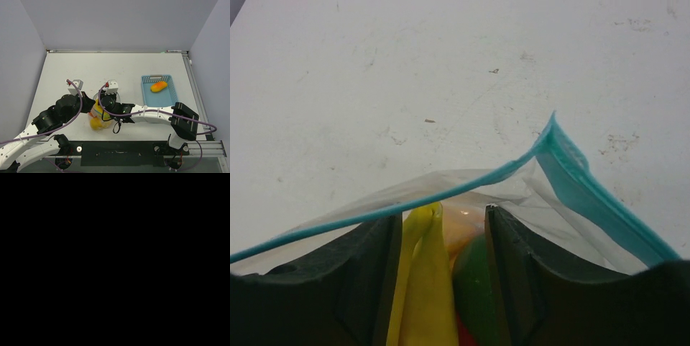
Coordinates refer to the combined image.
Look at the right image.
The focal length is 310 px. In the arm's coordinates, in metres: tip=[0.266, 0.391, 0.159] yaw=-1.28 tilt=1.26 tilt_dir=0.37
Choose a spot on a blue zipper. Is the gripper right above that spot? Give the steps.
Blue zipper: pixel (586, 195)
Spot straight below the gripper: (486, 251)
Error right in the picture ≈ 0.092 m
Error up in the picture ≈ 0.045 m
Picture right, in the arm's axes = (cos(yaw), sin(yaw)) = (cos(-1.28), sin(-1.28)) = (0.287, -0.958)
Picture up, in the arm's axes = (-sin(yaw), cos(yaw)) = (0.958, 0.287)
Move = error right * picture right + error up * picture up = 0.092 * (0.287, -0.958) + 0.045 * (0.958, 0.287) = (0.070, -0.075) m
Goal = tip + move = (0.266, 0.391) + (0.070, -0.075) = (0.336, 0.316) m
Distance to move = sqrt(0.070^2 + (-0.075)^2) = 0.103 m
Lined up (within 0.02 m)? 0.103 >= 0.02, so no
